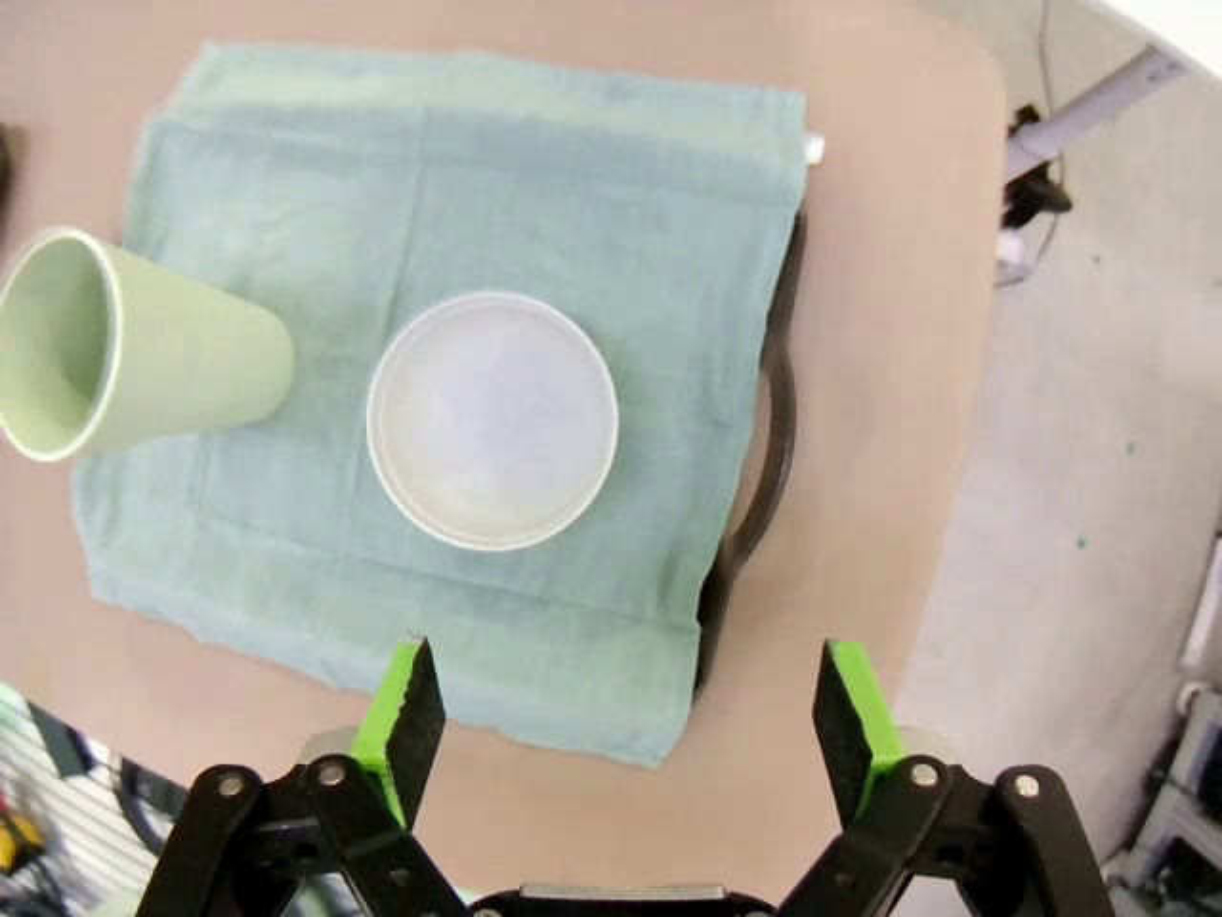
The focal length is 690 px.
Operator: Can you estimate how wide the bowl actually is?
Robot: The bowl: about 11.8 cm.
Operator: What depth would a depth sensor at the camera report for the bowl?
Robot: It's about 34.4 cm away.
